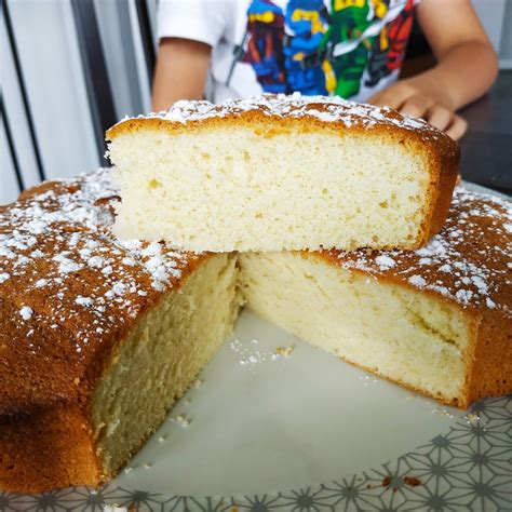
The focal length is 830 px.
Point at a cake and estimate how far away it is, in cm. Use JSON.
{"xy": [282, 176], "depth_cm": 30.8}
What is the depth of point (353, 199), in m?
0.31
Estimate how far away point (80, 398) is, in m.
0.26
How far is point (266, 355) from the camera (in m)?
0.32
